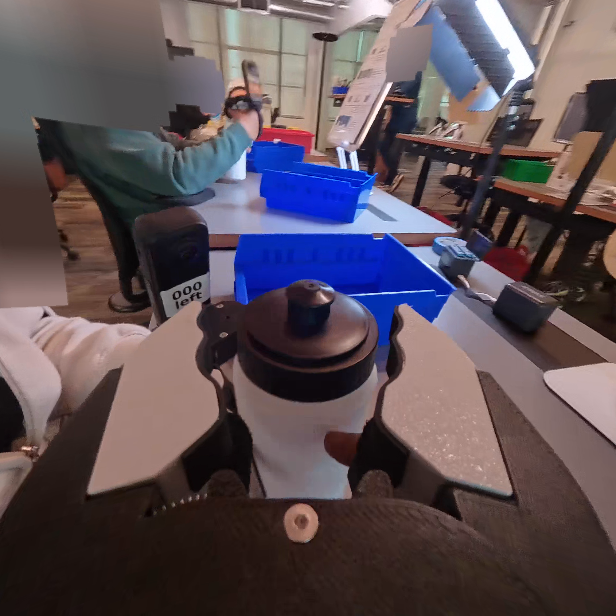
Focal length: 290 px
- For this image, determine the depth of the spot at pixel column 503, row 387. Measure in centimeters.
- Around 40.1 cm.
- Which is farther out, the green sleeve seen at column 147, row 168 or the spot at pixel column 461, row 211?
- The spot at pixel column 461, row 211 is farther.
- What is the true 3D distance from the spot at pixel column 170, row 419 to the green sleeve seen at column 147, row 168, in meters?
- The distance is about 0.910 m.
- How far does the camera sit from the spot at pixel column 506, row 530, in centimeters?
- That's 5.2 cm.
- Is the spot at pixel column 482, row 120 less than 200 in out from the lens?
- Yes.
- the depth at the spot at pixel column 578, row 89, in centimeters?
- I'd estimate 412.0 cm.
